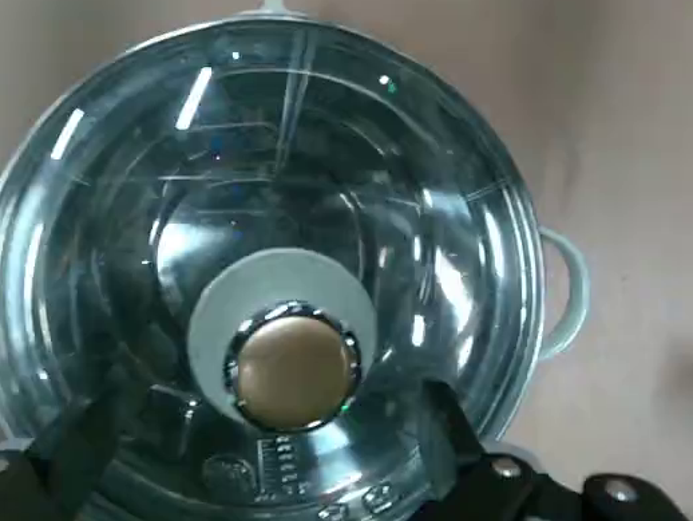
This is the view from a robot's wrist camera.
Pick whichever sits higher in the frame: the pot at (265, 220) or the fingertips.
The pot at (265, 220).
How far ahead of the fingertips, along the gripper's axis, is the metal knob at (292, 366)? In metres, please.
0.007 m.
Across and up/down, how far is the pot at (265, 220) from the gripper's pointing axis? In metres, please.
Left: 0.008 m; up: 0.041 m.
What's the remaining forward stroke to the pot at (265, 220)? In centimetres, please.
7.8 cm.
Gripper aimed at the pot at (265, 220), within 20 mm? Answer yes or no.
No.
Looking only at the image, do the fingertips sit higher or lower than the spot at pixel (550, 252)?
Lower.
